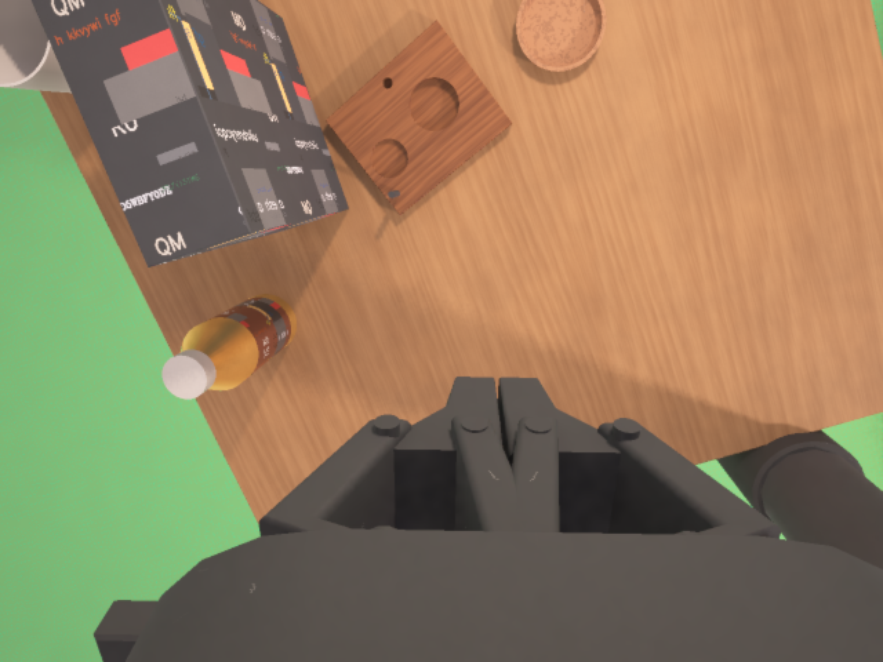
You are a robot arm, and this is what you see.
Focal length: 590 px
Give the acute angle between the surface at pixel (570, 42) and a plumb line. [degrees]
Around 90°
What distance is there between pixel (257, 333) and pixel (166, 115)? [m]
Around 0.190 m
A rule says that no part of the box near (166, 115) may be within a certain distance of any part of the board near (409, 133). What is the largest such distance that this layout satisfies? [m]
Around 0.008 m
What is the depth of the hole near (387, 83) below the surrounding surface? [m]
Around 0.009 m
